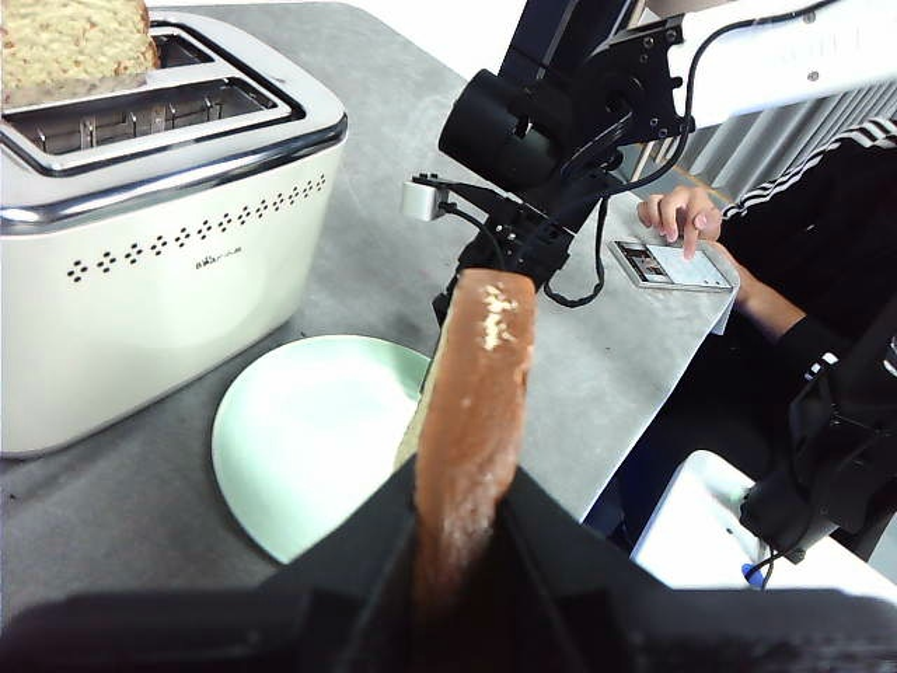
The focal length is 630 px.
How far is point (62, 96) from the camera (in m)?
0.315
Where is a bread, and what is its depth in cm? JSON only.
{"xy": [468, 438], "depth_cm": 10.2}
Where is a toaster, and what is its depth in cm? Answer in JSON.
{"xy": [163, 204], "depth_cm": 29.7}
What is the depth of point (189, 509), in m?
0.376
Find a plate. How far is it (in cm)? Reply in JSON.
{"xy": [316, 414], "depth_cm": 44.8}
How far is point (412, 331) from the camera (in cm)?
56.0
